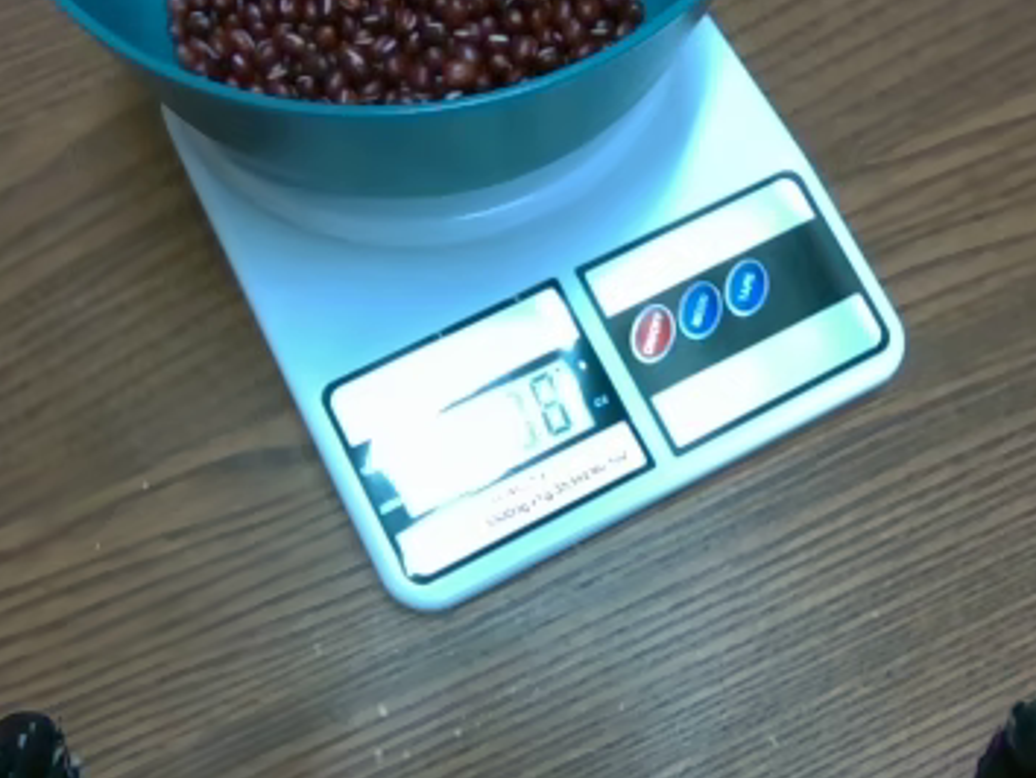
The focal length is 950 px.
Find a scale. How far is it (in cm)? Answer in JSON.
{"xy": [566, 331], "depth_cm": 24.7}
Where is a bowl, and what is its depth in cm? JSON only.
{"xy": [422, 150], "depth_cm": 18.8}
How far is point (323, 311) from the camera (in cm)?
24.6
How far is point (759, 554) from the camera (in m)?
0.25
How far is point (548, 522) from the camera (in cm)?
23.7
